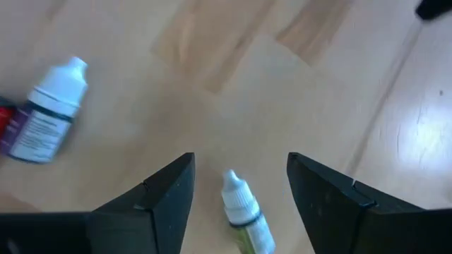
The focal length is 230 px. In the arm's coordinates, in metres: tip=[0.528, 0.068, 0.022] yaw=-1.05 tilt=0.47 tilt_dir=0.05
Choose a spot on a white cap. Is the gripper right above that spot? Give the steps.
White cap: at (58, 92)
Where the gripper would land: (234, 161)
Offset right in the image: about -0.082 m
Offset up in the image: about 0.032 m
Image right, in the arm's axes = (cos(yaw), sin(yaw)) = (cos(-1.05), sin(-1.05)) = (0.498, -0.867)
Image up, in the arm's axes = (-sin(yaw), cos(yaw)) = (0.867, 0.498)
Move = offset right * image right + offset up * image up = -0.082 * (0.498, -0.867) + 0.032 * (0.867, 0.498) = (-0.013, 0.087) m
New position = tip + move = (0.528, 0.068) + (-0.013, 0.087) = (0.515, 0.155) m
Distance to move = sqrt((-0.013)^2 + 0.087^2) = 0.088 m
Lined up (within 0.02 m)? 0.088 >= 0.02, so no
